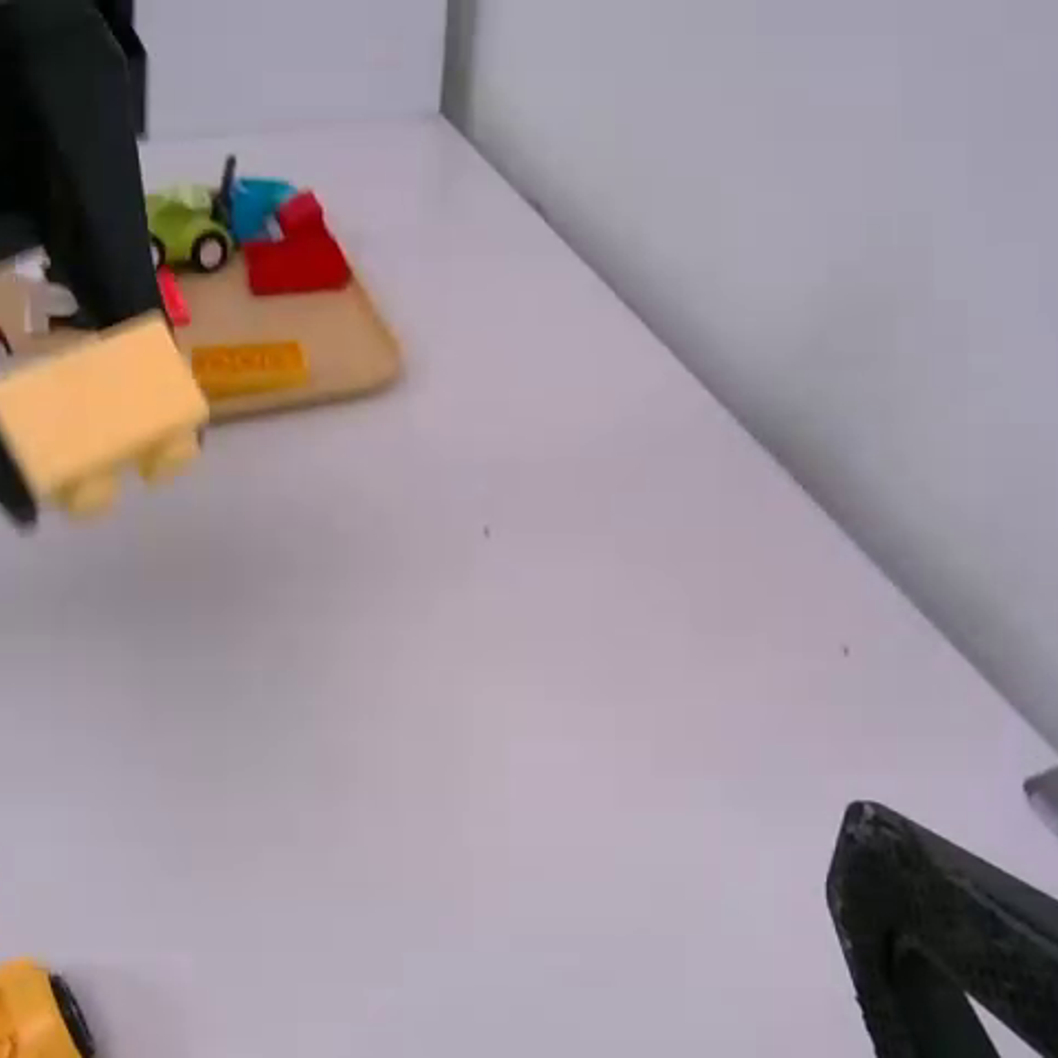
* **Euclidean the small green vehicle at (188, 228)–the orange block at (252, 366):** 15.4 cm
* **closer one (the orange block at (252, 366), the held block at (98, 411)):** the held block
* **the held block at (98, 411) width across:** 2.4 cm
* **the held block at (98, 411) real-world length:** 3.4 cm
